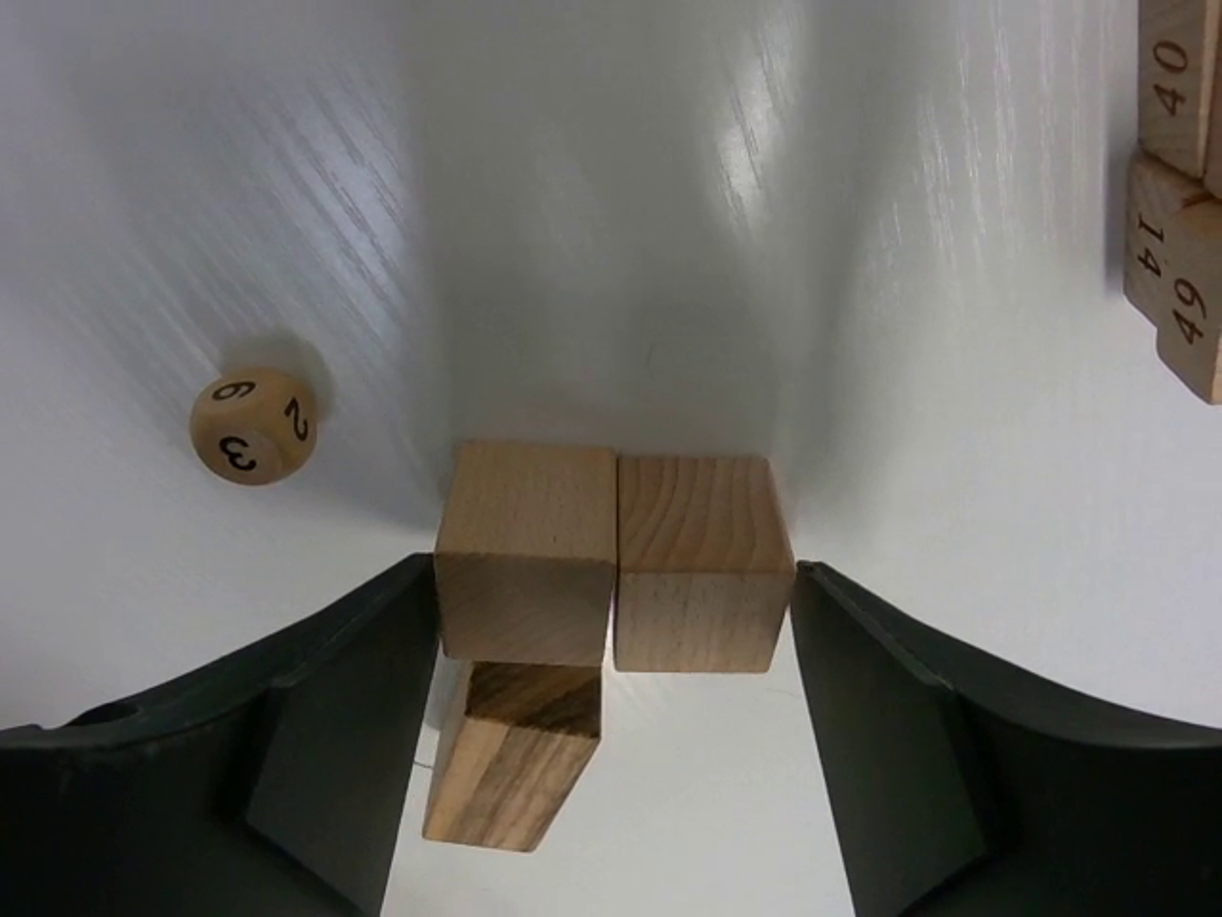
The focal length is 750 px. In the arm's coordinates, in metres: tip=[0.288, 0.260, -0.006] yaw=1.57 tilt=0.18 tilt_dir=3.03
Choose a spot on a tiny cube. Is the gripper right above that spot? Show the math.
Tiny cube: at (707, 558)
Spot straight below the gripper: (610, 577)
Gap right in the image ≈ 0.016 m
Gap up in the image ≈ 0.019 m
Image right, in the arm's axes = (cos(yaw), sin(yaw)) = (cos(1.57), sin(1.57)) = (0.001, 1.000)
Image up, in the arm's axes = (-sin(yaw), cos(yaw)) = (-1.000, 0.001)
Move = gap right · image right + gap up · image up = 0.016 · (0.001, 1.000) + 0.019 · (-1.000, 0.001) = (-0.019, 0.016) m
Target = tip + move = (0.288, 0.260) + (-0.019, 0.016) = (0.269, 0.276) m
Length of the move = √((-0.019)² + 0.016²) = 0.025 m
Lined up (within 0.02 m)? 0.025 ≥ 0.02, so no
